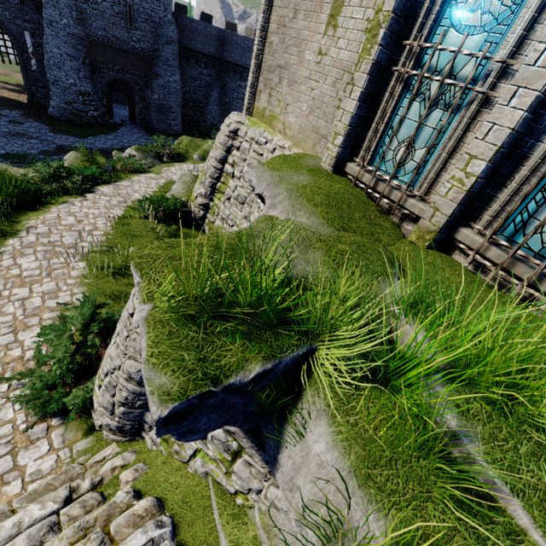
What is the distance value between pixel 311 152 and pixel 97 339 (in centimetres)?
709

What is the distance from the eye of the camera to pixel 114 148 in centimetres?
2370

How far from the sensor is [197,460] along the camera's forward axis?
4.00 meters

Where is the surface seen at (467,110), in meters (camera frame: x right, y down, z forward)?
(3.39, -2.83, 4.75)

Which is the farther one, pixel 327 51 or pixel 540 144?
pixel 327 51

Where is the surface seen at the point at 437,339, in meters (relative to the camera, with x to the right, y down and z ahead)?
(1.54, 0.63, 2.57)

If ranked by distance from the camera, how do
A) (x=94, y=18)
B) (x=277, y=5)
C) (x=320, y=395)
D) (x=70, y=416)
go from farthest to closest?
(x=94, y=18) → (x=277, y=5) → (x=70, y=416) → (x=320, y=395)

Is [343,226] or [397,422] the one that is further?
[343,226]

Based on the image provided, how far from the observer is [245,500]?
365 centimetres

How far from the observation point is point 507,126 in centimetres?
406

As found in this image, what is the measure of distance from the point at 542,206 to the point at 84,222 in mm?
12256

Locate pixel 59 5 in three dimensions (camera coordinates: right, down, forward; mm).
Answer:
(-17136, -21446, 21891)

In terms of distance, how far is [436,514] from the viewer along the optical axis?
1891 millimetres

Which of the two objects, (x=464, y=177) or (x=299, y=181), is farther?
(x=299, y=181)

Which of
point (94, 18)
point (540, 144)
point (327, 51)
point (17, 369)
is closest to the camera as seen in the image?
point (540, 144)

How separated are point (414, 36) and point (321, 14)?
2.95 metres

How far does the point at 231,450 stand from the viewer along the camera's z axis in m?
3.56

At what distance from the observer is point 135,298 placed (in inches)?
149

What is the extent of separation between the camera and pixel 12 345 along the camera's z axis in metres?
6.02

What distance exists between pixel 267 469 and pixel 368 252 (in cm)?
326

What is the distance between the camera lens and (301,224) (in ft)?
14.3

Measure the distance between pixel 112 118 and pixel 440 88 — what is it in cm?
3432

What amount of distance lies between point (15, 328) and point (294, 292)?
715cm
